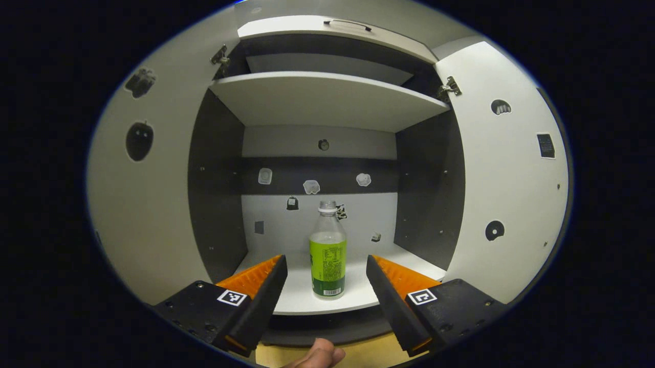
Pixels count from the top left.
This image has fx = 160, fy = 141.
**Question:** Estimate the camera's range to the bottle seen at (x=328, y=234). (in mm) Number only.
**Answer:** 215

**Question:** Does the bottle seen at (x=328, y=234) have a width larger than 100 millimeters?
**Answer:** no

